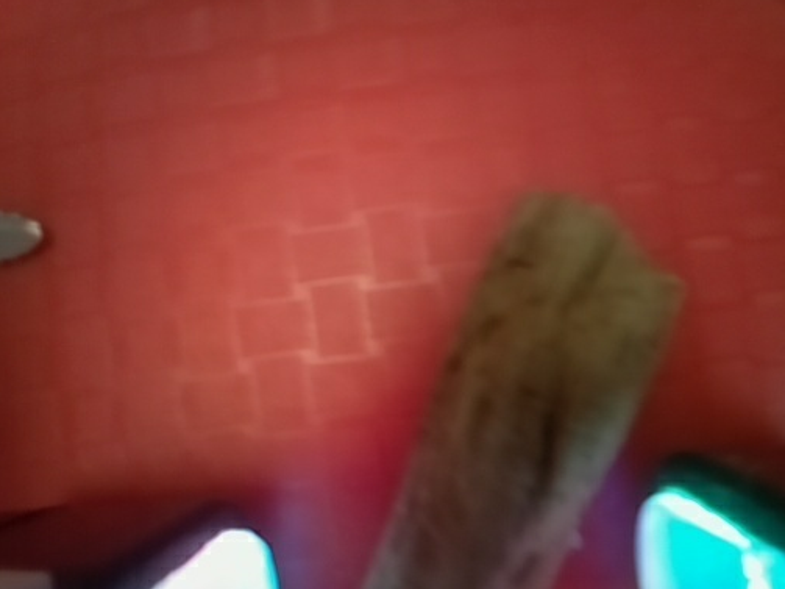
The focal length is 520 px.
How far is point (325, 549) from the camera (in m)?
0.07
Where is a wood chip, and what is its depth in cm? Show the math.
Location: (518, 469)
Edge pixels: (419, 441), (589, 505)
Size in the image = √((589 − 419)² + (505 − 441)²) = 182 px
Real size ≈ 2.4 cm
Distance from the camera = focal length × real size ÷ size in the image = 520 × 2.4 ÷ 182 = 6.9 cm
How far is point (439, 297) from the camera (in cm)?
6.7
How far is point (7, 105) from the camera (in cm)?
6.3
